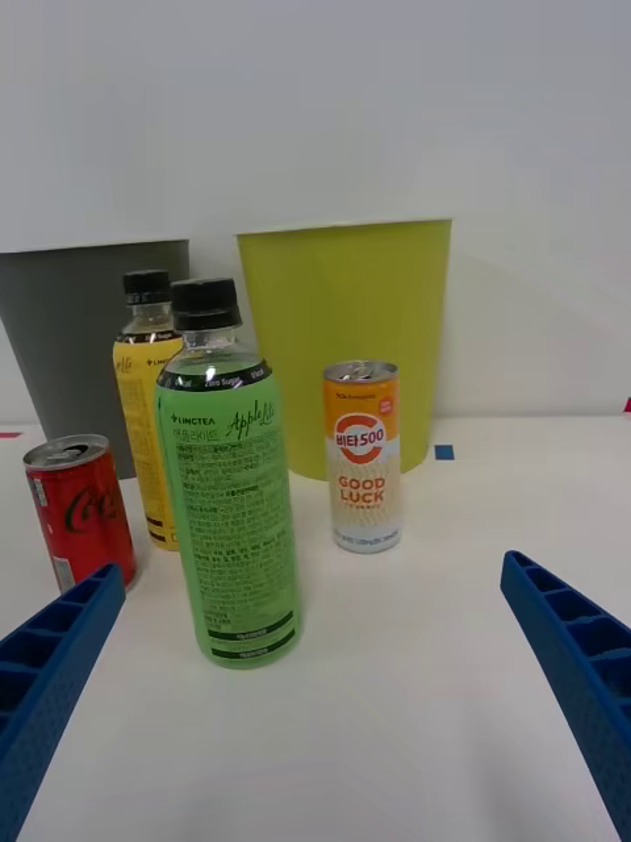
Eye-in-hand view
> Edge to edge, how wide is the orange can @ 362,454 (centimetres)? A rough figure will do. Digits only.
5
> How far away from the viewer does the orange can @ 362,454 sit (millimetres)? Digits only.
348
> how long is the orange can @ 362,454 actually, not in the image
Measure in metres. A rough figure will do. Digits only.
0.14
